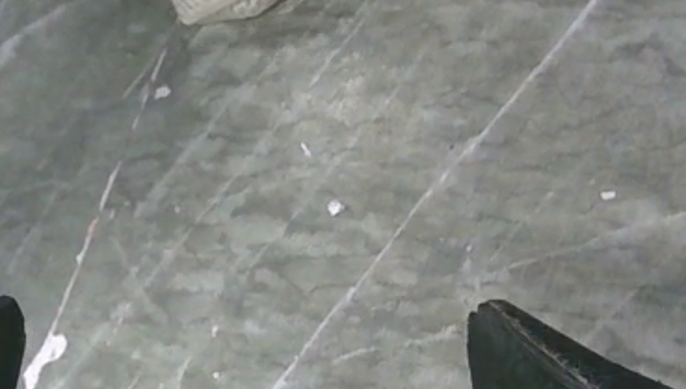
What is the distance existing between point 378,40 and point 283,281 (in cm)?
10.4

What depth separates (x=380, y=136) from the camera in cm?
31.3

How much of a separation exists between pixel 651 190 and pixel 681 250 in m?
0.02

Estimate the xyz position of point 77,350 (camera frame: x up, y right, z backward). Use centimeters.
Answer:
(-6.8, -11.7, -34.4)

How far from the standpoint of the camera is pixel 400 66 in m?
0.32

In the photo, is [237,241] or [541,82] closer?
[541,82]

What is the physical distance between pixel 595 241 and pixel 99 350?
0.21 meters

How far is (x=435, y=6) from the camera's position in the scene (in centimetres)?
32.2

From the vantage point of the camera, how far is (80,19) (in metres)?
0.41

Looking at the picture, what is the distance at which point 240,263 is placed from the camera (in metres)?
0.32

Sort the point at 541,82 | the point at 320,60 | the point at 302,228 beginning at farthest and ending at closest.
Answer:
the point at 320,60
the point at 302,228
the point at 541,82

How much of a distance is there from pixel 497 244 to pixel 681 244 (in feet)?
0.19

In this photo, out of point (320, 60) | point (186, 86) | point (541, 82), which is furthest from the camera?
point (186, 86)

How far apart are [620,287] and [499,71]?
0.09m

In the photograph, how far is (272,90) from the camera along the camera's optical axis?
343mm

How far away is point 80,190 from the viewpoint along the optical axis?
0.37 m

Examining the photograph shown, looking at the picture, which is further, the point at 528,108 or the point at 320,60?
the point at 320,60

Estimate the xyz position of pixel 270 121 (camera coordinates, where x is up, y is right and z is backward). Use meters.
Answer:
(0.030, -0.031, -0.338)

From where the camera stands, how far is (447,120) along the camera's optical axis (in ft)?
1.00

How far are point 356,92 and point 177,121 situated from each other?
0.287ft

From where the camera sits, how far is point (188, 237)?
0.34 meters

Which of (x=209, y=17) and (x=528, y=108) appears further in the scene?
(x=209, y=17)

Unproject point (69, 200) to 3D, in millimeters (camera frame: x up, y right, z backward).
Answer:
(-2, -130, -374)
